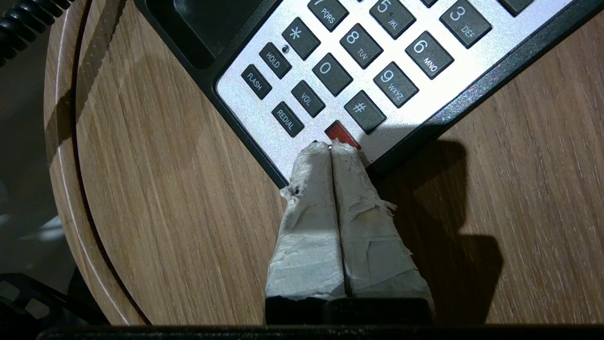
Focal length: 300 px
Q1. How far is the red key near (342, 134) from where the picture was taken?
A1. 5.0 in.

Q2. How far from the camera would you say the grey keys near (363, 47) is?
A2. 4.6 in.

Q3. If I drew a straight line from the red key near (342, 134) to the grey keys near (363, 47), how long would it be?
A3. 1.4 in.

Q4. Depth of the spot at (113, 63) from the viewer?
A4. 7.9 in.

